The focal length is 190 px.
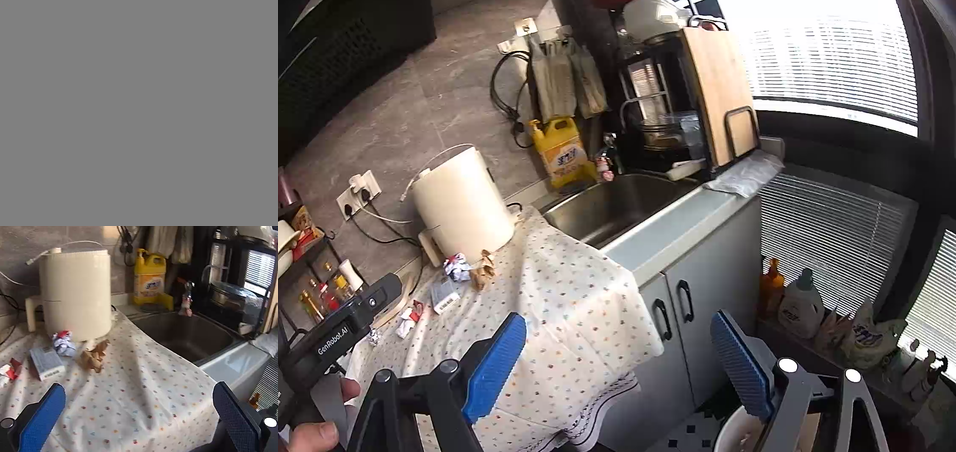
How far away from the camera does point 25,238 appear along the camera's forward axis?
0.49 meters

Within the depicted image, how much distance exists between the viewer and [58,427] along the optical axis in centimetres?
28.0

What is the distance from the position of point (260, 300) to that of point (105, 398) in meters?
0.59

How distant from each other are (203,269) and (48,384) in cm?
75.7

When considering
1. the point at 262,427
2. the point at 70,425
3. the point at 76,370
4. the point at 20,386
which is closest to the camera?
the point at 262,427

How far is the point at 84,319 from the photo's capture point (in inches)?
19.29

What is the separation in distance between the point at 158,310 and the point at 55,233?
513 millimetres

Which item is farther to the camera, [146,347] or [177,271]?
[177,271]

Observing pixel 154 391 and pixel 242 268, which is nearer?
pixel 154 391

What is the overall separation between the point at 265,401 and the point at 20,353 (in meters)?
1.09

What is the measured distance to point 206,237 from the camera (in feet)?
2.33

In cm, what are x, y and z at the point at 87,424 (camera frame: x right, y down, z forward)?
(-9.0, 15.1, 29.6)

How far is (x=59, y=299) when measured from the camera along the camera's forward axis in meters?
0.44

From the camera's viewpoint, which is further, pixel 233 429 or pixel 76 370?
pixel 76 370

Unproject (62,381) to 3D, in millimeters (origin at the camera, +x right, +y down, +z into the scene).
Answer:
(-168, 95, 381)

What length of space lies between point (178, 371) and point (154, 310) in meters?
0.39

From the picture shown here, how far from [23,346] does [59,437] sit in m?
0.34

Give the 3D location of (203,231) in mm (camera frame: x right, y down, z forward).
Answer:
(298, -490, 712)

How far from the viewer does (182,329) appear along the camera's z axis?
789mm

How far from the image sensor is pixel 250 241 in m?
0.54

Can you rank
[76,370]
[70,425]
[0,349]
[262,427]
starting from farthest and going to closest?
[0,349], [76,370], [70,425], [262,427]

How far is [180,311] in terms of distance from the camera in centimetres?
66.6

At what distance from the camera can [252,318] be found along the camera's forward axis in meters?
0.58
